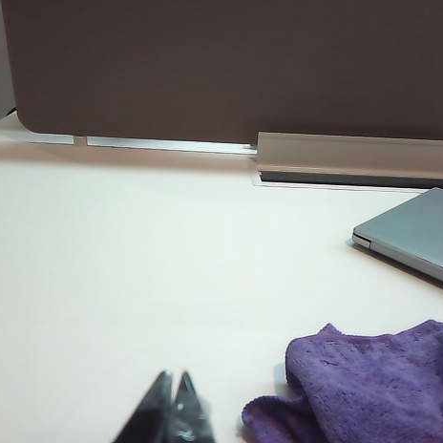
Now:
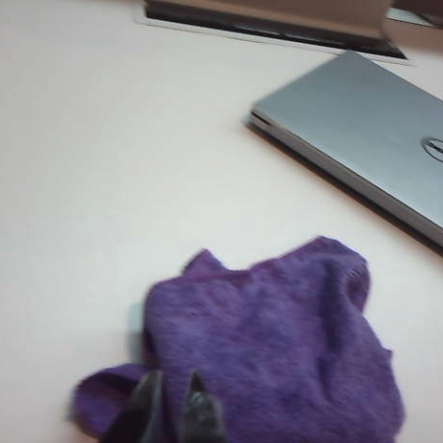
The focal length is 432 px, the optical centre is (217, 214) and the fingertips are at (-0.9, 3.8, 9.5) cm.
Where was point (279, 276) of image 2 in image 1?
[397, 348]
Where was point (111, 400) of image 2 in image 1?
[270, 422]
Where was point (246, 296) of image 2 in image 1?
[369, 359]
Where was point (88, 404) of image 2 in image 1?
[252, 424]
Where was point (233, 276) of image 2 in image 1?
[355, 340]
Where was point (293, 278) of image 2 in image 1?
[410, 349]
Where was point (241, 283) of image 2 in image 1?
[363, 348]
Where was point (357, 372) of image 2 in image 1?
out of view
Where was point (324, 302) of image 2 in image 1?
[439, 364]
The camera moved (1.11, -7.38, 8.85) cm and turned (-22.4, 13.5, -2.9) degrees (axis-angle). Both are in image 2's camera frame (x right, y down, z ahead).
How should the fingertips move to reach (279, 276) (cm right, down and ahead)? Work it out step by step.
Same point in image 1: (397, 348)
Lens distortion: small
With the camera's turn undone = (397, 348) rotated by (22.4, -13.5, 2.9) degrees = (278, 177)
Parallax in y = 177 - 276 = -99 px
Pixels from centre = 177 - 214 = -37 px
Depth = (focal length * move down - pixels from centre * move ahead) / parallax = (432 * (-7.38) - (-37) * 8.85) / (-99) = (-3188.16 - (-327.45)) / (-99) = -2860.71 / (-99) = 28.9 cm
Right of the camera = (x - centre x) * depth / focal length = (279 - 217) * 28.9 / 432 = 4.1 cm
Down from the camera = (y - centre y) * depth / focal length = (276 - 214) * 28.9 / 432 = 4.1 cm
Offset = (right, down, depth) - fingertips = (4.1, 4.1, 28.9) - (-0.9, 3.8, 9.5) = (5.0, 0.3, 19.4) cm
Between the fingers? no
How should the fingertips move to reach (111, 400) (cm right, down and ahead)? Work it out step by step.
Same point in image 1: (270, 422)
Lens distortion: small
With the camera's turn undone = (270, 422) rotated by (22.4, -13.5, 2.9) degrees = (161, 238)
Parallax in y = 238 - 400 = -162 px
Pixels from centre = 238 - 214 = 24 px
Depth = (focal length * move down - pixels from centre * move ahead) / parallax = (432 * (-7.38) - 24 * 8.85) / (-162) = (-3188.16 - 212.4) / (-162) = -3400.56 / (-162) = 21.0 cm
Right of the camera = (x - centre x) * depth / focal length = (111 - 217) * 21.0 / 432 = -5.2 cm
Down from the camera = (y - centre y) * depth / focal length = (400 - 214) * 21.0 / 432 = 9.0 cm
Offset = (right, down, depth) - fingertips = (-5.2, 9.0, 21.0) - (-0.9, 3.8, 9.5) = (-4.3, 5.2, 11.5) cm
Between the fingers? no
